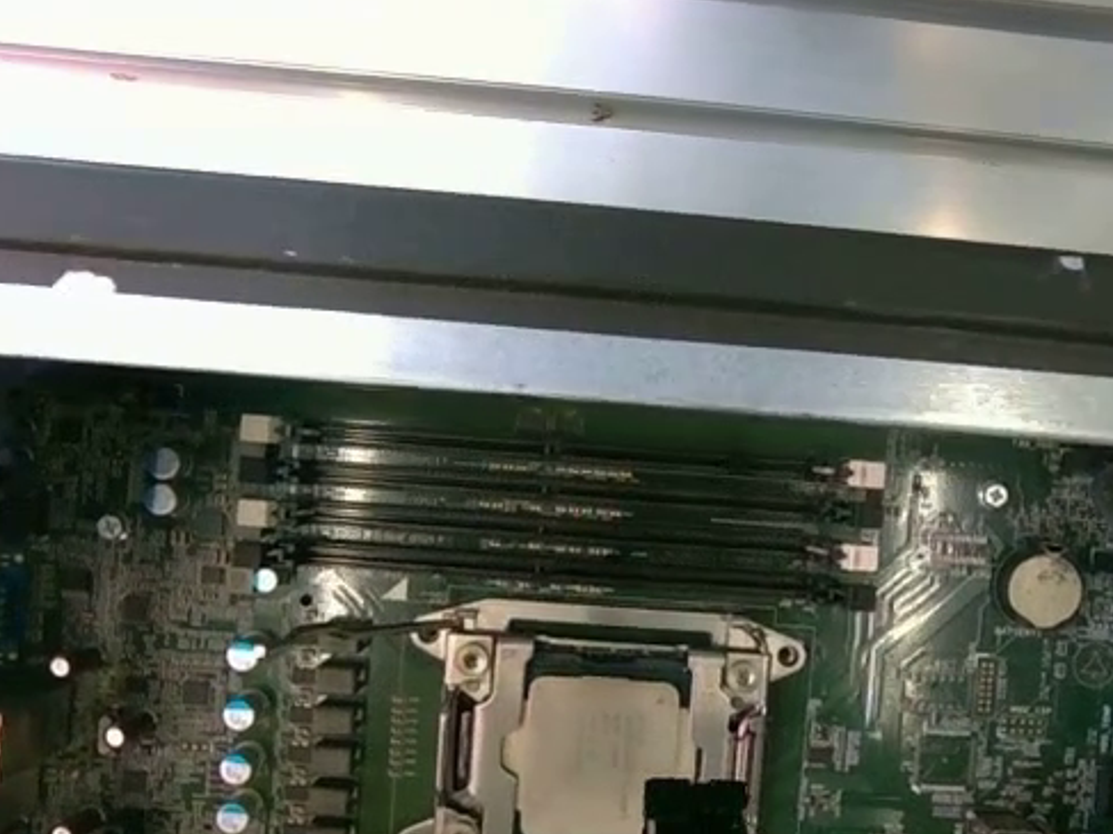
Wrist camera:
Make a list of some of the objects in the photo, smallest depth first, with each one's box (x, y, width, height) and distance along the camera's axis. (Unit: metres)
1. cylindrical capacitor: [142, 482, 36, 37]; 0.223 m
2. cylindrical capacitor: [144, 446, 39, 34]; 0.224 m
3. cylindrical capacitor: [222, 690, 48, 43]; 0.225 m
4. cylindrical capacitor: [217, 743, 48, 45]; 0.225 m
5. black memory slot: [281, 500, 551, 58]; 0.236 m

